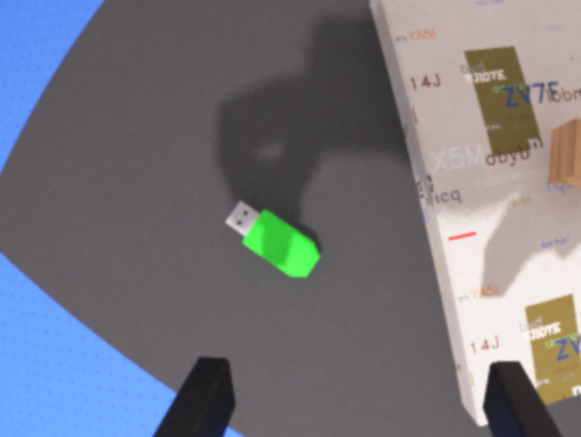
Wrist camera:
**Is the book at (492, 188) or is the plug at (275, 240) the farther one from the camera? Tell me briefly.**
The plug.

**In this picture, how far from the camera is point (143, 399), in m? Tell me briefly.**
Depth: 0.212 metres.

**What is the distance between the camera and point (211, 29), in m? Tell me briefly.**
About 0.218 metres from the camera.

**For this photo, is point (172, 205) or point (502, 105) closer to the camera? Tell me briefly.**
Point (502, 105) is closer to the camera.

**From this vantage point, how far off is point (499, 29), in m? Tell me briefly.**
Roughly 0.173 metres.

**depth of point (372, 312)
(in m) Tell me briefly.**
Looks like 0.200 metres.

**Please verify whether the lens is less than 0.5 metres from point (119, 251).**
Yes.

